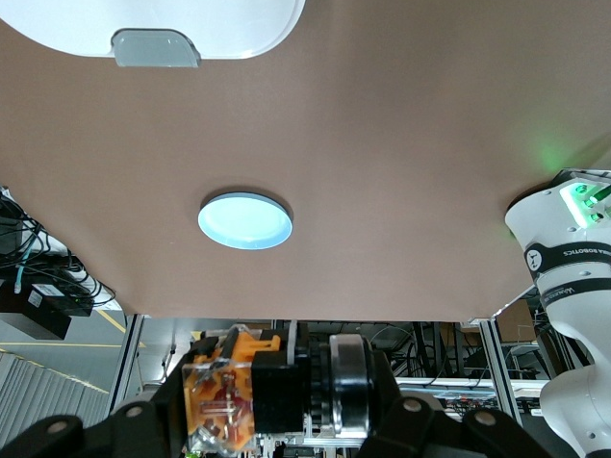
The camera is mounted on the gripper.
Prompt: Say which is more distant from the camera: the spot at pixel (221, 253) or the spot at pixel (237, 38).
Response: spot at pixel (221, 253)

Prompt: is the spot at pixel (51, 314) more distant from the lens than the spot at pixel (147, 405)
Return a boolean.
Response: true

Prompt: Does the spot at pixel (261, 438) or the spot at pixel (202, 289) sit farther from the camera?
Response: spot at pixel (202, 289)

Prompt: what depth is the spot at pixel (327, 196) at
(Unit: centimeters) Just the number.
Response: 70.3

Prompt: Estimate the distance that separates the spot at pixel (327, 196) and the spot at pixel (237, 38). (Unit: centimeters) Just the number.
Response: 42.9

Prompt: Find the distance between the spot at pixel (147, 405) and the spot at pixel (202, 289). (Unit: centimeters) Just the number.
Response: 99.7

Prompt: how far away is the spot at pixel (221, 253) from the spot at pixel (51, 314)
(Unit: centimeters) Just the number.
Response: 65.6

